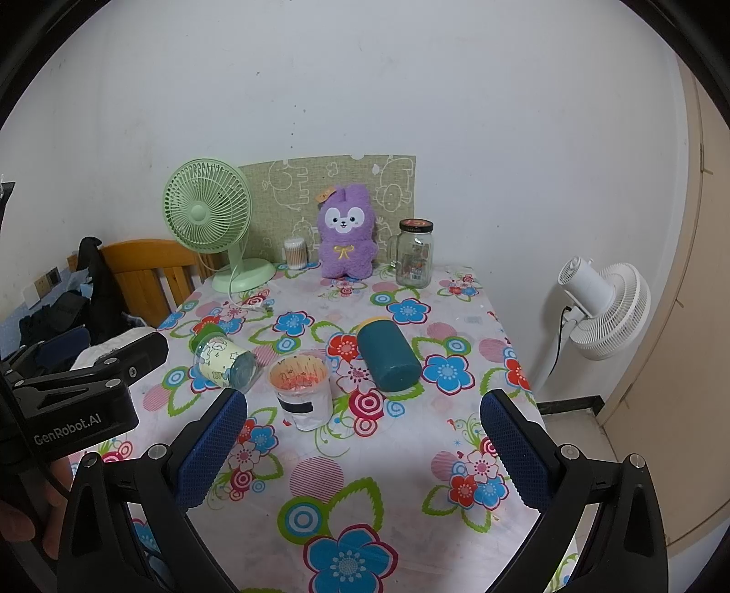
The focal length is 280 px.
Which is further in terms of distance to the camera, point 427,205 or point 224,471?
point 427,205

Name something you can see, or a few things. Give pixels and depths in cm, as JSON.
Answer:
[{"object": "cup", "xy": [301, 392], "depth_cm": 27.2}, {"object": "patterned bottle", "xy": [224, 361], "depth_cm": 33.4}, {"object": "table", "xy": [365, 502], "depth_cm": 23.6}, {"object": "teal bottle", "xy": [386, 358], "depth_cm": 35.4}]

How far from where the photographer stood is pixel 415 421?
32.2 cm

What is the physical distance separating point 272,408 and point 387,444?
0.157 metres

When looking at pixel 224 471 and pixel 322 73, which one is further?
pixel 322 73

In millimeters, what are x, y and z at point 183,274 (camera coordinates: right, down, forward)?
(-579, -119, 766)

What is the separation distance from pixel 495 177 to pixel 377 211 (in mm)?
318

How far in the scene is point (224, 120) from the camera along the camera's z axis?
0.551 meters

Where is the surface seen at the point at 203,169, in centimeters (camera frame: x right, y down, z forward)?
(-31.8, -28.3, 44.2)

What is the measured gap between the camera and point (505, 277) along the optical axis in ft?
2.394

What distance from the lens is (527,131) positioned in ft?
1.677

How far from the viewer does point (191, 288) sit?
0.811 metres

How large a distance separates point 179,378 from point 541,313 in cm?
96.6

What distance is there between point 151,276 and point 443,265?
3.154 ft

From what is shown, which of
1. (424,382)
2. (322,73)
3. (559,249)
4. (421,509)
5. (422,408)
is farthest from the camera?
(559,249)

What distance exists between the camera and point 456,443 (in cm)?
29.0

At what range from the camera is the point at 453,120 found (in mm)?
530

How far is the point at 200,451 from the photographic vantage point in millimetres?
71
